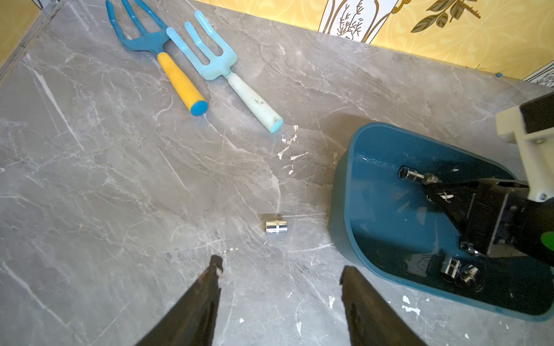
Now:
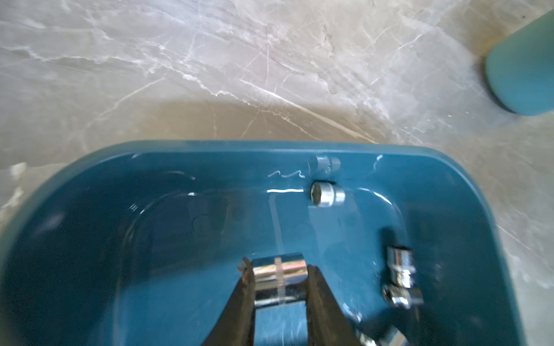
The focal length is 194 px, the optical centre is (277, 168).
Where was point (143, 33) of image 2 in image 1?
[342, 85]
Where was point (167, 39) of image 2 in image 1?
[352, 90]
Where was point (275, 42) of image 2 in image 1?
[400, 102]
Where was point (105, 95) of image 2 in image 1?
[327, 107]
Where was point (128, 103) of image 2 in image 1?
[336, 113]
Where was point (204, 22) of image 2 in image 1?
[367, 86]
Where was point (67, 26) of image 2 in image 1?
[313, 76]
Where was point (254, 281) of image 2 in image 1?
[423, 180]
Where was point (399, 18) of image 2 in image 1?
[470, 105]
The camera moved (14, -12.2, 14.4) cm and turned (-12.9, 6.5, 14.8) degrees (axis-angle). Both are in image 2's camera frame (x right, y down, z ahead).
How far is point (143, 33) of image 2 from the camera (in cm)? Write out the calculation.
In image 1: (342, 85)
Lens distortion: small, but non-square pixels can throw off triangulation
Depth by eye ≈ 16.1 cm
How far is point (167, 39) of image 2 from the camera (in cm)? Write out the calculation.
In image 1: (352, 90)
Lens distortion: small, but non-square pixels can throw off triangulation
Depth by eye ≈ 16.4 cm
